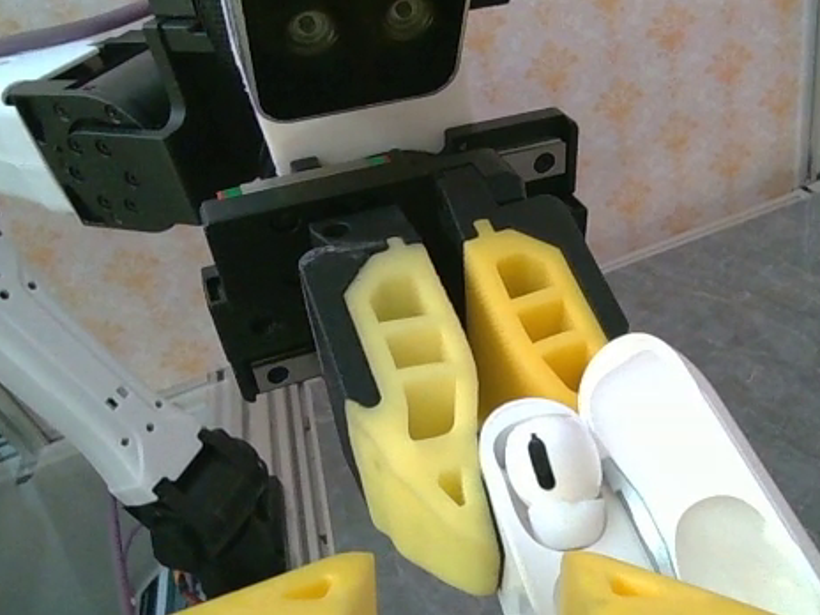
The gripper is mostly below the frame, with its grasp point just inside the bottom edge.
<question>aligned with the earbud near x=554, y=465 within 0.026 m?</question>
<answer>Yes.</answer>
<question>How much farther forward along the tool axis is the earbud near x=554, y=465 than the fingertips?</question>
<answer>2 cm.</answer>
